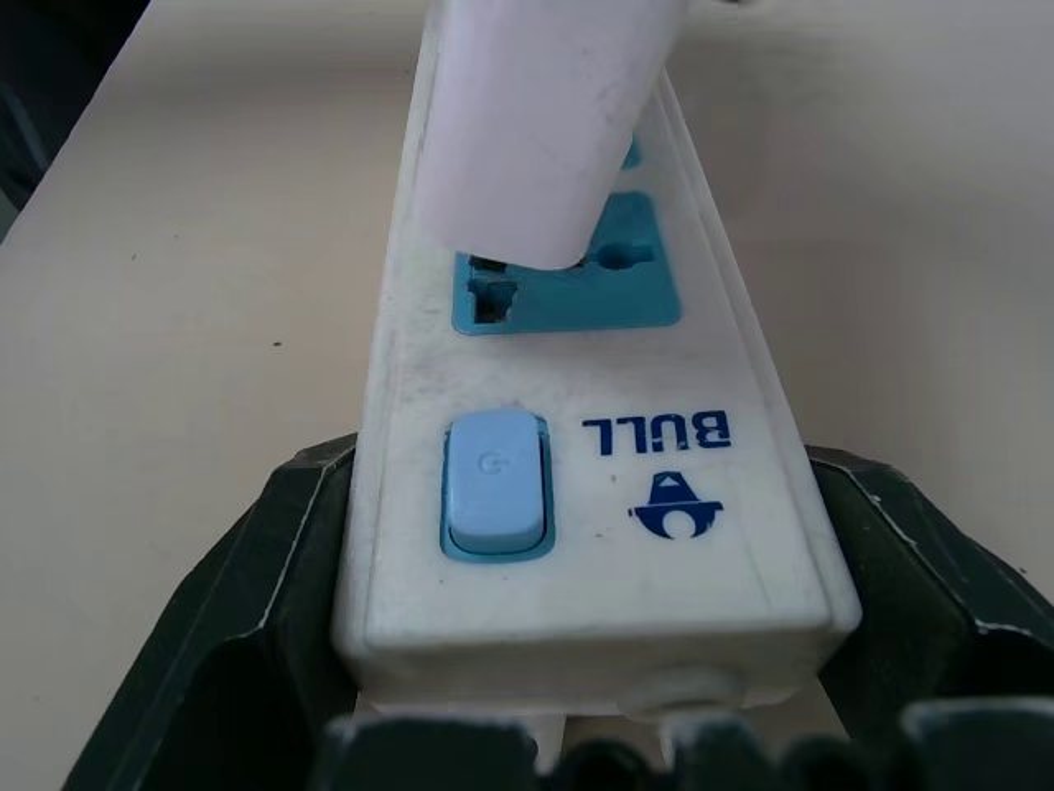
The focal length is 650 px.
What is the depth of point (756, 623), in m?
0.064
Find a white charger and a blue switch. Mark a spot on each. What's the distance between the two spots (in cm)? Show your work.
White charger: pixel (537, 116), depth ≈ 6.7 cm
Blue switch: pixel (489, 483), depth ≈ 7.2 cm
Gap in the image plane ≈ 3.9 cm
Depth gap = 7.2 - 6.7 = 0.5 cm
Straight-line distance = sqrt(gap in the image plane^2 + depth gap^2) = sqrt(3.9^2 + 0.5^2) = 3.9 cm
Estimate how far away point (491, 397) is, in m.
0.081
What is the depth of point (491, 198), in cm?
7.5
